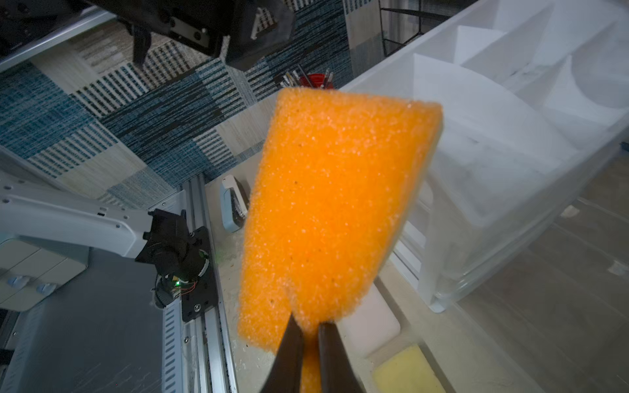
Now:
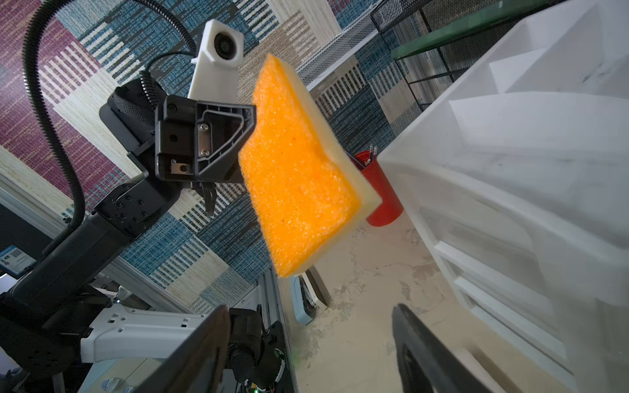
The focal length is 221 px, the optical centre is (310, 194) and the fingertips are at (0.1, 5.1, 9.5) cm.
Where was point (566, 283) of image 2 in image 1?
[440, 230]
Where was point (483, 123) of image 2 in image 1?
[433, 87]
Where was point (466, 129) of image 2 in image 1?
[418, 86]
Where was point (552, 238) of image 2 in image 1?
[445, 200]
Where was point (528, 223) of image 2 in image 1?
[436, 185]
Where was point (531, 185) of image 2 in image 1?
[447, 153]
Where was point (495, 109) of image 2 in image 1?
[446, 77]
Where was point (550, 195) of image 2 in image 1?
[459, 165]
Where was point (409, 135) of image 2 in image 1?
[370, 78]
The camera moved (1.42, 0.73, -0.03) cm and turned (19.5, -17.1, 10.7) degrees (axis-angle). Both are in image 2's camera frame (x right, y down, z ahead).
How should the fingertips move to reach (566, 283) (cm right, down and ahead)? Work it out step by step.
Match in image 1: (440, 230)
Lens distortion: small, but non-square pixels can throw off triangulation
Depth: about 12.8 cm
Right of the camera: about 14.8 cm
Down from the camera: about 4.8 cm
From the fingertips = (right, down, depth) - fingertips = (14.8, 4.8, 12.8) - (0.1, 5.1, 9.5) = (14.7, -0.3, 3.3) cm
Would closing now pinch that exact spot? no
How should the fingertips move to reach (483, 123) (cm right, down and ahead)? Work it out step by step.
Match in image 1: (433, 87)
Lens distortion: small, but non-square pixels can throw off triangulation
Depth: about 22.4 cm
Right of the camera: about 17.5 cm
Down from the camera: about -6.7 cm
From the fingertips = (right, down, depth) - fingertips = (17.5, -6.7, 22.4) - (0.1, 5.1, 9.5) = (17.4, -11.8, 12.9) cm
Would closing now pinch that exact spot? no
